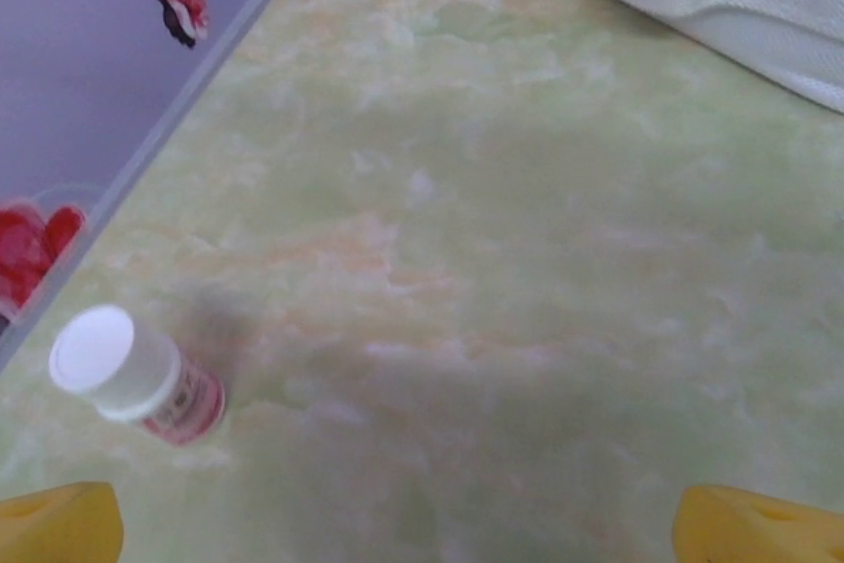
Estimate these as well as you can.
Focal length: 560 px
- the bottle offset left or right of the jaws: left: 3 in
- forward gap from fingertips along the gripper's axis to the bottle: 2 in
